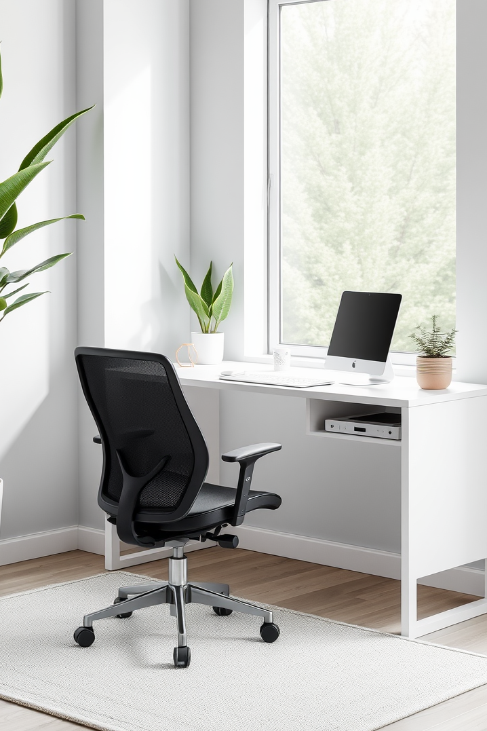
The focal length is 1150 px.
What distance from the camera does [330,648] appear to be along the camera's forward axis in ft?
11.8

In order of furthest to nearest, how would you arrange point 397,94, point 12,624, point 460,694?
point 397,94
point 12,624
point 460,694

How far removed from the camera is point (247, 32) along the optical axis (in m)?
4.82

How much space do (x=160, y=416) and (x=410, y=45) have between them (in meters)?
1.99

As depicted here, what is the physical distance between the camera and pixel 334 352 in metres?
4.31

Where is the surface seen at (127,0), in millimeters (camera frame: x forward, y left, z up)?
(4701, 478, 1508)

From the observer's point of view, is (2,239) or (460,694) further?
(2,239)

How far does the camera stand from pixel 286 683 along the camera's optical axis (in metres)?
3.30

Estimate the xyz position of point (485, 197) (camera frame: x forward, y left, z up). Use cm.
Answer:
(409, -86, 59)

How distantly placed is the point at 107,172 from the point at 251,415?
3.85 ft

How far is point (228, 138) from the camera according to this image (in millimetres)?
4911

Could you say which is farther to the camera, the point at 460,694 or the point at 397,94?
the point at 397,94

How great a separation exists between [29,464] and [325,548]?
125 cm

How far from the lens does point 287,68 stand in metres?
4.90

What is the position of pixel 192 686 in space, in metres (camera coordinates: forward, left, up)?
(3.27, 0.14, -0.90)

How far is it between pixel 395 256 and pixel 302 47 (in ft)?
3.36

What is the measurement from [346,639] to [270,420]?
4.29ft

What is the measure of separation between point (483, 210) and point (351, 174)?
29.7 inches

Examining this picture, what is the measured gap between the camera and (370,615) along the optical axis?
156 inches

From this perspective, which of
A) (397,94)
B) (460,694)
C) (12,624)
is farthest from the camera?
(397,94)

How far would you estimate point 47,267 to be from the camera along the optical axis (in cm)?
422

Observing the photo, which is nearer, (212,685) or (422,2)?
(212,685)

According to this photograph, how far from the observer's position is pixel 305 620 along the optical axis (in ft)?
12.8
